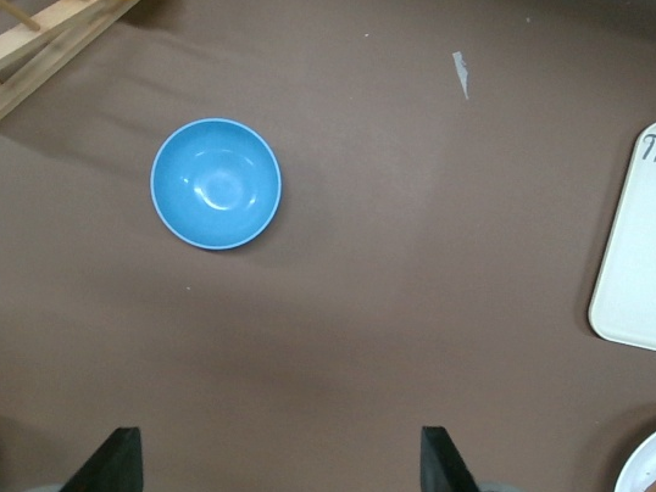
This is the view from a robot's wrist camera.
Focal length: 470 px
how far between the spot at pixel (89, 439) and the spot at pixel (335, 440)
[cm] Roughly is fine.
They're about 30 cm apart.
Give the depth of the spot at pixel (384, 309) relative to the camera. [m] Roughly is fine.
That's 0.56 m.
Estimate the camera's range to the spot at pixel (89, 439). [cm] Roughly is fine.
Looks like 55 cm.
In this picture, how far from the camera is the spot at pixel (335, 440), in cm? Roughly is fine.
Depth: 57 cm.
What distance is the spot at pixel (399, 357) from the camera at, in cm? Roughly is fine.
About 56 cm from the camera.
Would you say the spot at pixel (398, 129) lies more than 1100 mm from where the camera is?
No
